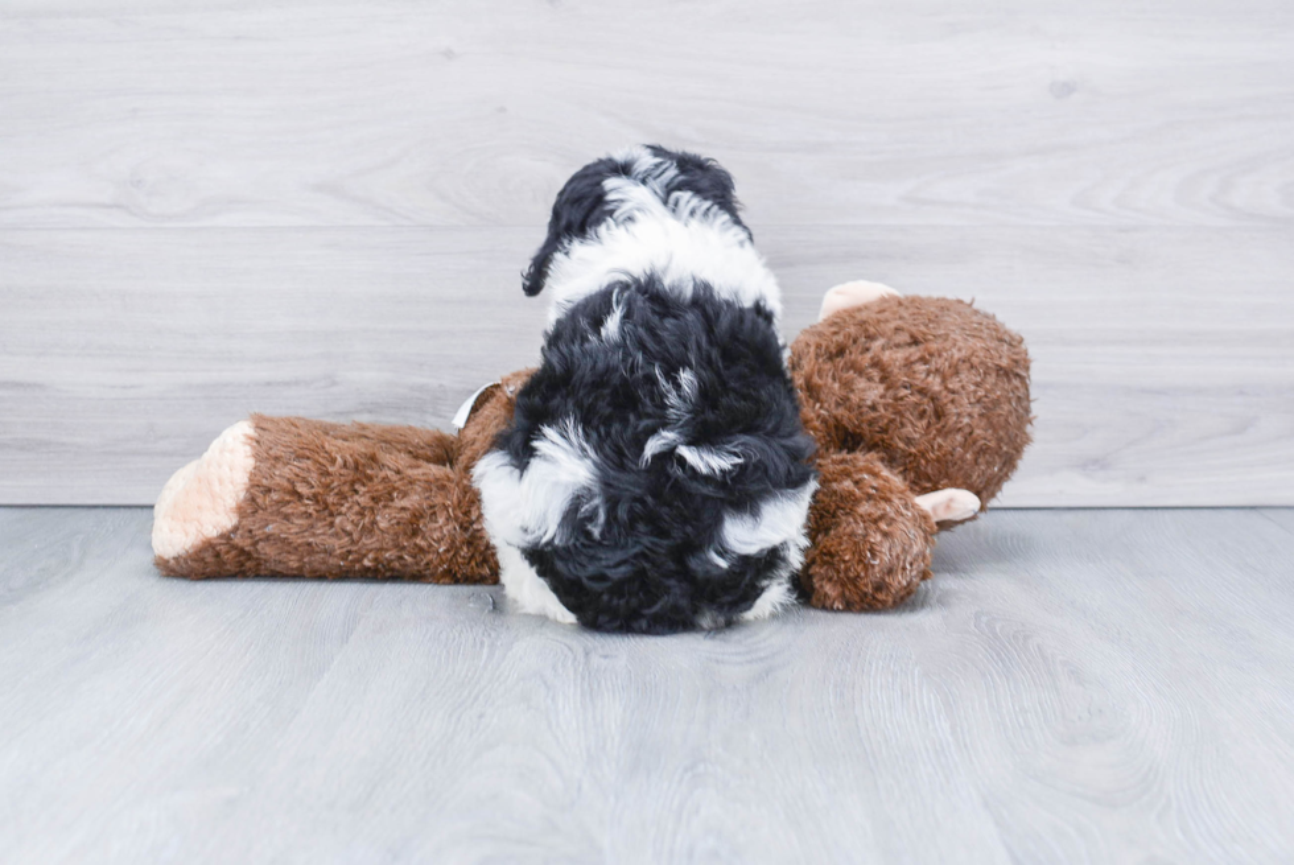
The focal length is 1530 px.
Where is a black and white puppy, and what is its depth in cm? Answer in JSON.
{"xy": [651, 412], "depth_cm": 72.4}
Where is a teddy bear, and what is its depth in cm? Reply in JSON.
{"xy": [423, 499], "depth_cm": 82.3}
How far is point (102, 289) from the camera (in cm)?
96.8
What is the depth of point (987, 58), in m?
0.944
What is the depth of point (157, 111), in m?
0.946
